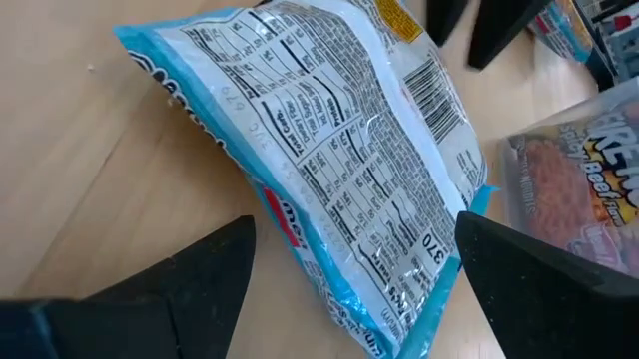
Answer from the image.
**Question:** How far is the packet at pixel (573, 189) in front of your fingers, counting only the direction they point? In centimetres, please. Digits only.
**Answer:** 7.6

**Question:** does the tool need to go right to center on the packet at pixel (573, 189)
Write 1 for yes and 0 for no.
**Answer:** 1

